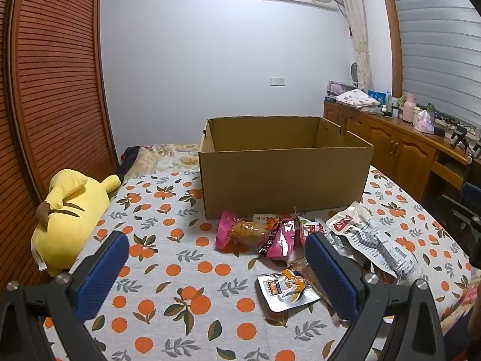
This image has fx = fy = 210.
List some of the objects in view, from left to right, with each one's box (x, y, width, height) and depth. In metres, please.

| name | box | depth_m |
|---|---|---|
| yellow plush toy | [31, 169, 90, 108] | 0.525 |
| brown cardboard box | [199, 116, 175, 103] | 0.305 |
| pink snack bag | [216, 211, 64, 41] | 0.277 |
| white snack packet | [252, 214, 26, 10] | 0.326 |
| white snack packet | [257, 268, 64, 44] | 0.203 |
| pink snack bag | [259, 219, 37, 39] | 0.258 |
| white snack packet | [327, 202, 94, 83] | 0.261 |
| white folded cloth | [336, 89, 44, 20] | 1.621 |
| brown wooden cabinet | [367, 122, 30, 54] | 1.278 |

